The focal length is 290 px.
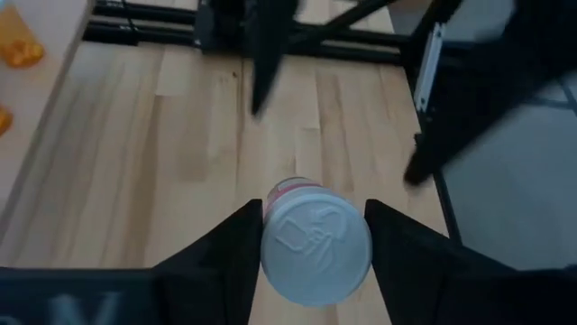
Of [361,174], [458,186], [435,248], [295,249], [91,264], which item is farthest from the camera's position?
[458,186]

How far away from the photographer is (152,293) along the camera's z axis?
0.034 m

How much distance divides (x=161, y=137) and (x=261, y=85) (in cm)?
38.7

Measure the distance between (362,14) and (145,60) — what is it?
0.386 m

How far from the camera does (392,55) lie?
60.5cm

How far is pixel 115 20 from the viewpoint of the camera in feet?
1.713

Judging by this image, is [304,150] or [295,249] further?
[304,150]

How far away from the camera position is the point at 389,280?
0.084 m

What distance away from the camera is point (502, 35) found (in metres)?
0.110

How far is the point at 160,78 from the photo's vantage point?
19.60 inches

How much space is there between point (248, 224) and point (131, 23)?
0.584 meters

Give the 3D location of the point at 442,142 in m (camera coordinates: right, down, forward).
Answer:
(0.058, -0.009, 0.111)

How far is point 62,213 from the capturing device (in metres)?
0.381

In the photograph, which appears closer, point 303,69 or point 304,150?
point 304,150

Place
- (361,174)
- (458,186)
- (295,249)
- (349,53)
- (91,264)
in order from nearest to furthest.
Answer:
1. (295,249)
2. (91,264)
3. (361,174)
4. (458,186)
5. (349,53)

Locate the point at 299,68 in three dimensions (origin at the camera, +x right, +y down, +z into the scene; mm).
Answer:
(18, -187, 563)

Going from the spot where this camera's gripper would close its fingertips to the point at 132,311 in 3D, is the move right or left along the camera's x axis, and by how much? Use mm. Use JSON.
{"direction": "left", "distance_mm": 29}

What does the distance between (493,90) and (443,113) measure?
20 mm

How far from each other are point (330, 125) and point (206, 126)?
211 mm

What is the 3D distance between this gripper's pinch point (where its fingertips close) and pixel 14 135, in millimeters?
310

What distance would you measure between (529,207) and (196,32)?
56.18 inches

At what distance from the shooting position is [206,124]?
0.475 metres

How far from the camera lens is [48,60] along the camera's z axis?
306 mm

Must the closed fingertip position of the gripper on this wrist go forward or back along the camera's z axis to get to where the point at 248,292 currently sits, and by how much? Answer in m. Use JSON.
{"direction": "back", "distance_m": 0.027}

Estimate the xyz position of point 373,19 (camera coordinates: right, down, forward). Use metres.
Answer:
(0.189, -0.332, 0.660)

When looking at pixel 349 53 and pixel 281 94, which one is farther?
pixel 349 53

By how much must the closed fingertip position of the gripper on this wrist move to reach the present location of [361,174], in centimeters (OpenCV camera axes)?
(10.7, -0.4, 37.4)
